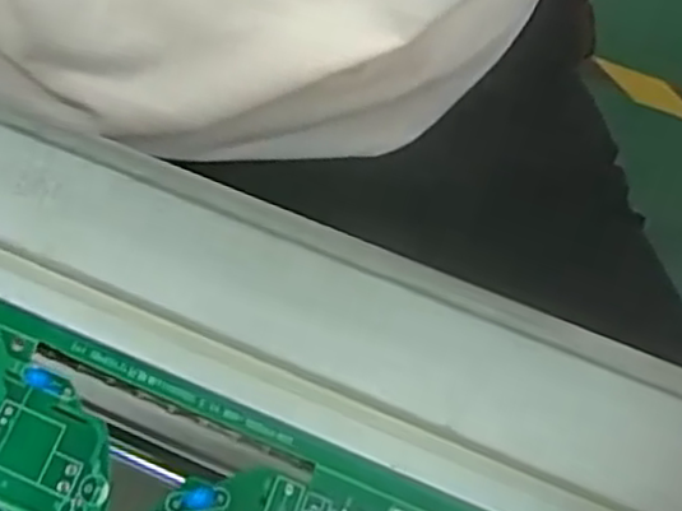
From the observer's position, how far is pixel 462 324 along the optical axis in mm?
209

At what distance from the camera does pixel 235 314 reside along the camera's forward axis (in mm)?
203

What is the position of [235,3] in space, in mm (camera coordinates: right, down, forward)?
(-34, -82, 270)

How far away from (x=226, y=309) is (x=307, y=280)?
21mm

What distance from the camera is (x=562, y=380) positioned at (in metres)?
0.214

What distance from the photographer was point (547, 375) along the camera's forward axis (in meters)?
0.213

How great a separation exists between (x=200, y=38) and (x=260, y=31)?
0.81 inches

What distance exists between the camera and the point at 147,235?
203 millimetres

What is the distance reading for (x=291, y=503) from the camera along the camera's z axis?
0.652 ft

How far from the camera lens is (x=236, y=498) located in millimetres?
198

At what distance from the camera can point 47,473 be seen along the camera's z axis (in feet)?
0.627

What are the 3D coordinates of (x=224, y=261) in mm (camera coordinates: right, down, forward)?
(-28, 1, 204)

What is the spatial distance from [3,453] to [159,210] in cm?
6.7

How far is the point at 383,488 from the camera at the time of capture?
0.203 meters

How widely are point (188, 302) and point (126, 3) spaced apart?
120mm

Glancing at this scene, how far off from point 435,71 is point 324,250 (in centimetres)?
16.4

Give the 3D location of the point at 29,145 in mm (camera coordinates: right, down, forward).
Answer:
(-78, -27, 204)

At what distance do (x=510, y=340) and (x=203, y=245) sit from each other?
0.076 meters
